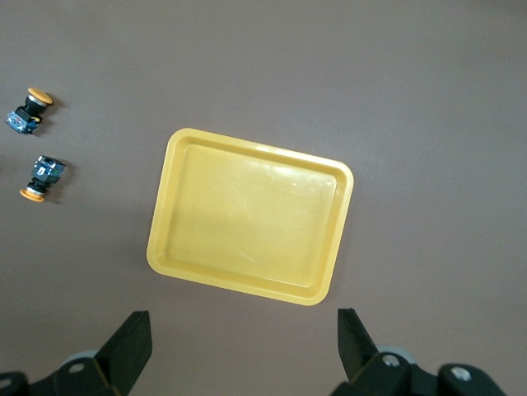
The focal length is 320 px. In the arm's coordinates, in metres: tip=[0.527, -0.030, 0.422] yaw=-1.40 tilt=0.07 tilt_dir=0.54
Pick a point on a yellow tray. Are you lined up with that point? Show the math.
Yellow tray: at (247, 214)
Spot straight below the gripper: (263, 221)
Offset right in the picture ≈ -0.030 m
Offset up in the picture ≈ 0.012 m
Picture right, in the arm's axes = (cos(yaw), sin(yaw)) = (cos(-1.40), sin(-1.40)) = (0.170, -0.985)
Picture up, in the arm's axes = (-sin(yaw), cos(yaw)) = (0.985, 0.170)
Move = offset right · picture right + offset up · picture up = -0.030 · (0.170, -0.985) + 0.012 · (0.985, 0.170) = (0.007, 0.032) m
Target = tip + move = (0.527, -0.030) + (0.007, 0.032) = (0.534, 0.002) m
Length of the move = √(0.007² + 0.032²) = 0.033 m
Lined up (within 0.02 m)? 0.033 ≥ 0.02, so no
